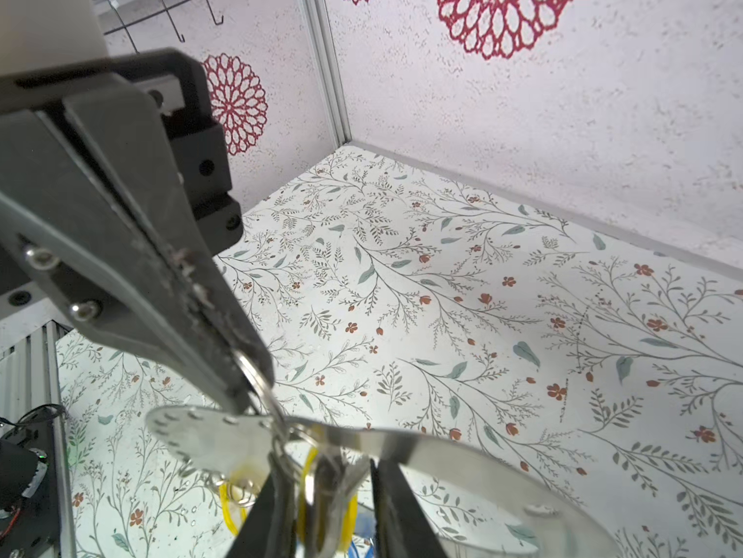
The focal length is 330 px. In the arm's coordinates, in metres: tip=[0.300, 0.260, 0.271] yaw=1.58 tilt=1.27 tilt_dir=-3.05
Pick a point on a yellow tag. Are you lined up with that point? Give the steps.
Yellow tag: pixel (303, 501)
Where the gripper would land if lowered vertically: (333, 474)
Error right in the image ≈ -0.006 m
Error up in the image ≈ -0.008 m
Image right, in the arm's axes = (cos(yaw), sin(yaw)) = (cos(1.58), sin(1.58)) = (-0.009, 1.000)
Image up, in the arm's axes = (-sin(yaw), cos(yaw)) = (-1.000, -0.009)
Move = error right × image right + error up × image up = -0.006 × (-0.009, 1.000) + (-0.008) × (-1.000, -0.009) = (0.008, -0.006) m
Goal = tip + move = (0.300, 0.260) + (0.008, -0.006) = (0.308, 0.254) m
Distance to move = √(0.008² + (-0.006)²) = 0.010 m
Lined up (within 0.02 m)? 0.010 < 0.02, so yes
